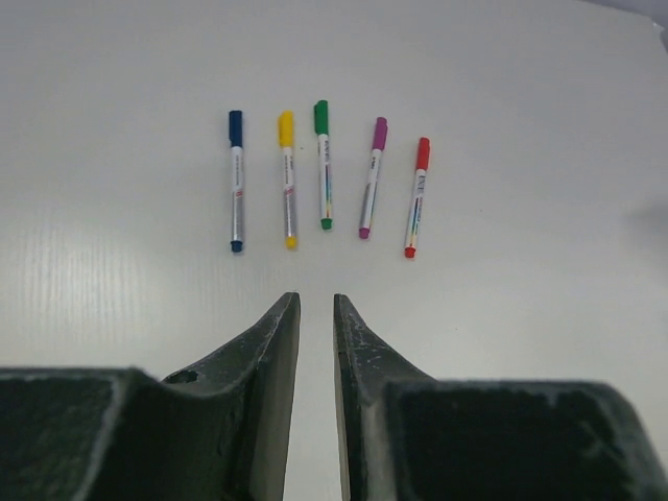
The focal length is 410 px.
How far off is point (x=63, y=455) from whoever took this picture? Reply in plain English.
Somewhere near 1.2 inches.
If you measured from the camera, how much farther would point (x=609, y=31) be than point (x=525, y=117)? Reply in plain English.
5.0 inches behind.
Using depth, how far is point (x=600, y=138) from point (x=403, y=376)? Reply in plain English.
Somewhere around 24.3 inches.
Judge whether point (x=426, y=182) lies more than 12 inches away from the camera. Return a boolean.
true
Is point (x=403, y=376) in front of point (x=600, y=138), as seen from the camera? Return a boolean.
true
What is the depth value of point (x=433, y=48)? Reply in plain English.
Close to 20.0 inches.
